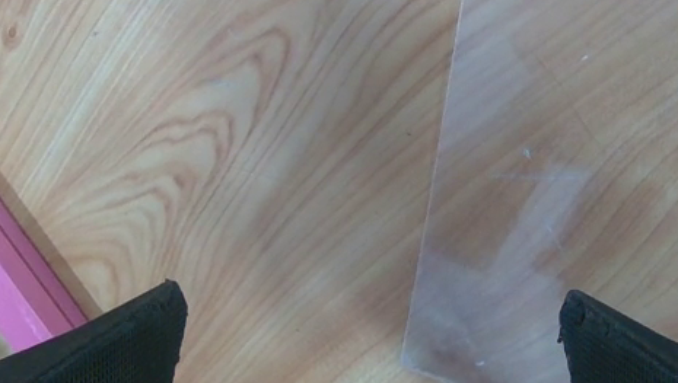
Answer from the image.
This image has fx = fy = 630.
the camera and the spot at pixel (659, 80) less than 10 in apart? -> Yes.
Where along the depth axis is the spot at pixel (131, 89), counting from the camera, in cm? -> 19.4 cm.
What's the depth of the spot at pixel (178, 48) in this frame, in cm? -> 18.4 cm.
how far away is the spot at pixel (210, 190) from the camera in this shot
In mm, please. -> 191 mm.
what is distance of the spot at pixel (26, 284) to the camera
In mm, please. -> 208 mm.
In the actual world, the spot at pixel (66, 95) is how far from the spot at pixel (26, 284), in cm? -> 6.3 cm.
